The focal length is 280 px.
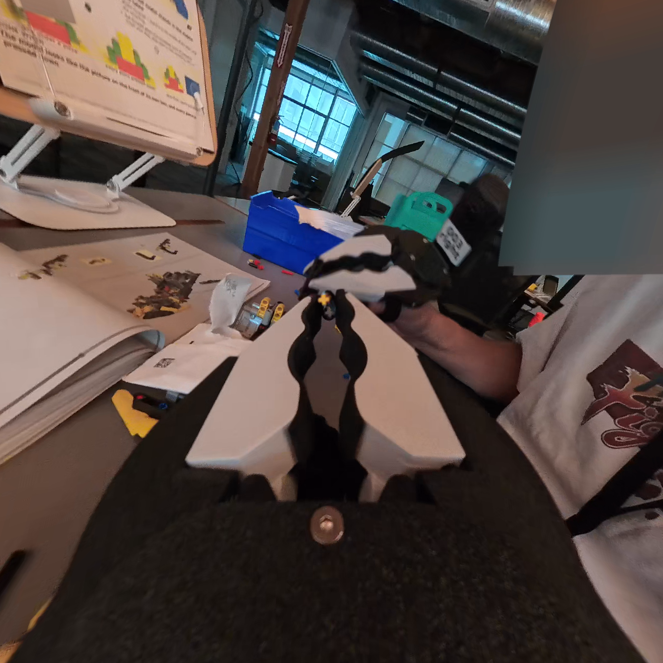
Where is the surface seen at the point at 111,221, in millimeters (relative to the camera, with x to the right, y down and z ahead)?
(-332, -166, 419)

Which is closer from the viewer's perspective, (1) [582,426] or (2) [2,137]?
(1) [582,426]

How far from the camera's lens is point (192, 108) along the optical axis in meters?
0.445

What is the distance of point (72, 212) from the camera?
391mm

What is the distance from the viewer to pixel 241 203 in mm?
901

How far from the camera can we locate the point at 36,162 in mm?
1789

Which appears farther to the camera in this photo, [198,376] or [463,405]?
[198,376]

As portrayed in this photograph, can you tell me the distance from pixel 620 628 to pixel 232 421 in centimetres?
7.9

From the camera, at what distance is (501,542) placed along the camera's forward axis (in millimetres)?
48

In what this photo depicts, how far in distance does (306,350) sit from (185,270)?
362 millimetres

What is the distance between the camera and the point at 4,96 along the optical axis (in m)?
0.255

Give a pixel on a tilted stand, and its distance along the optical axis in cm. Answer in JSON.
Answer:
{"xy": [107, 89], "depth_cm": 32.9}

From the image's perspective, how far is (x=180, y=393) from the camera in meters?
0.194

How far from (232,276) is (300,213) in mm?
242

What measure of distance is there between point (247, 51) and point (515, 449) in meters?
6.642

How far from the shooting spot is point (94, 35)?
31.0 cm

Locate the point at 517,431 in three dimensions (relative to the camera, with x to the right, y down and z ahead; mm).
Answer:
(222, 119, 332)

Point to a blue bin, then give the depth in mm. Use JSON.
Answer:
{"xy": [287, 237], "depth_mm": 535}

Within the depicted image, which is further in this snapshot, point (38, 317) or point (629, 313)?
point (629, 313)

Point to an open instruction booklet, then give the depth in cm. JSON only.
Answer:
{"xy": [89, 305], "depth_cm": 20.7}
